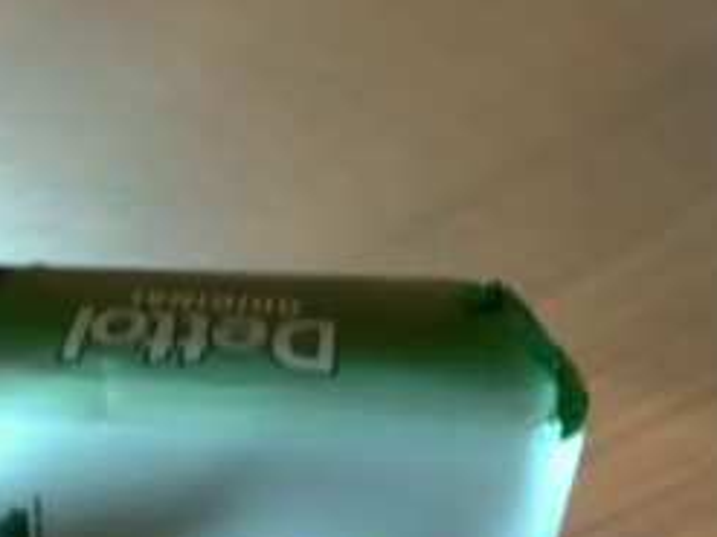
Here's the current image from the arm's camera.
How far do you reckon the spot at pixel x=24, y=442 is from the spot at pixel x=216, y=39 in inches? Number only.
4.9

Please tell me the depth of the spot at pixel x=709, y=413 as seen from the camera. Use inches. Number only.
7.1

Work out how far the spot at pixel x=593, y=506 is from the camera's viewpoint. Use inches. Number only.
7.6

